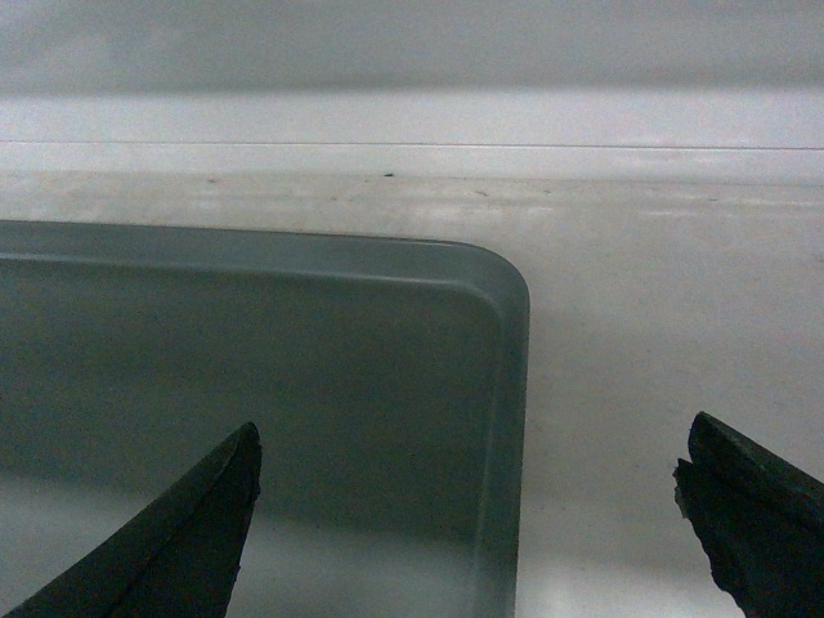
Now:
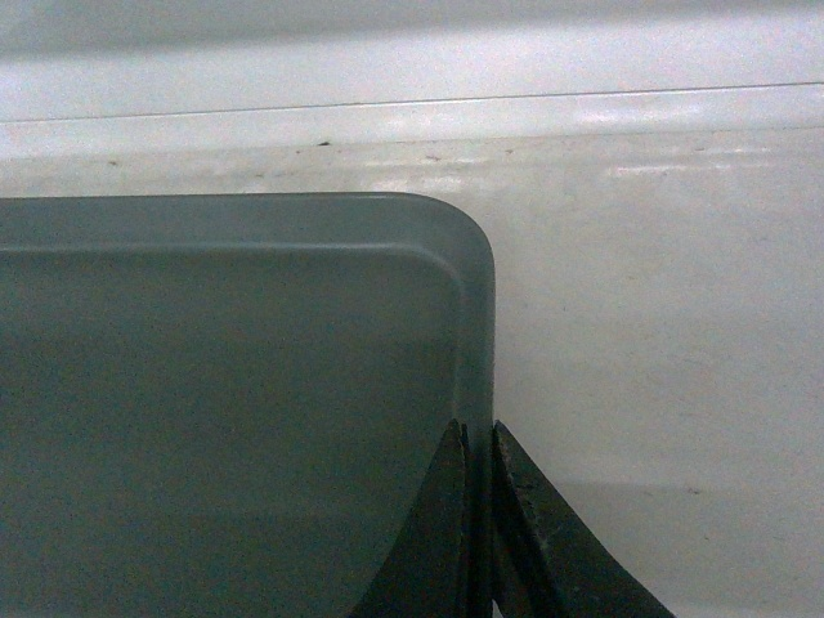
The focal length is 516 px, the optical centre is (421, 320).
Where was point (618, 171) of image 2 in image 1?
[639, 214]
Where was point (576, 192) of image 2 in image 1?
[601, 230]
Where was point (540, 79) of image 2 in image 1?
[576, 132]
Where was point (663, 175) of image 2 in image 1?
[677, 220]
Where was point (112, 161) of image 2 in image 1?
[210, 179]
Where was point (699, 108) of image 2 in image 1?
[714, 164]
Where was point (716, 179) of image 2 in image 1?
[723, 226]
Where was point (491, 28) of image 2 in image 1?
[537, 89]
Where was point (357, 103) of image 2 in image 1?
[418, 143]
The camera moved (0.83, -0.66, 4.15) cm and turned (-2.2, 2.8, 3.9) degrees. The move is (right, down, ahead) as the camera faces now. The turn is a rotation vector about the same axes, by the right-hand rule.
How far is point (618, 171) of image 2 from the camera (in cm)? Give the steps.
Same point in image 1: (639, 214)
Lens distortion: small
With the camera's turn undone = (639, 214) rotated by (2.2, -2.8, -3.9) degrees = (603, 182)
Parallax in x = 603 - 618 = -15 px
Pixels from centre = 603 - 421 = 182 px
Depth = (focal length * move right - pixels from centre * move ahead) / parallax = (516 * 0.83 - 182 * 4.15) / (-15) = (428.28 - 755.3) / (-15) = -327.02 / (-15) = 21.8 cm
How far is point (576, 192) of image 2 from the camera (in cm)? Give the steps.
Same point in image 1: (601, 230)
Lens distortion: small
With the camera's turn undone = (601, 230) rotated by (2.2, -2.8, -3.9) degrees = (567, 200)
Parallax in x = 567 - 576 = -9 px, too small to triangulate
Estimated depth ≈ 21.9 cm
